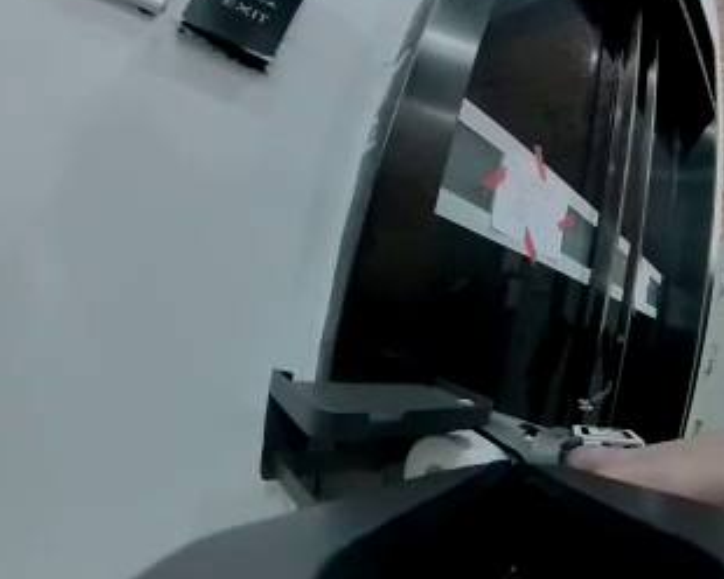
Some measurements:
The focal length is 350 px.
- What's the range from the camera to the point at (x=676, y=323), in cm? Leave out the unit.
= 129.0
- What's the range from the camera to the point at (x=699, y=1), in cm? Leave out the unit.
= 94.0
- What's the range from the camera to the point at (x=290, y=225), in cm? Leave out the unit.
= 32.4
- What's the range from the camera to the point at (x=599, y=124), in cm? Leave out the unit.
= 92.8
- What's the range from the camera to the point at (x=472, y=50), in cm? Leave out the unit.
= 34.7
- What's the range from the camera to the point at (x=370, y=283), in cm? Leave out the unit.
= 32.5
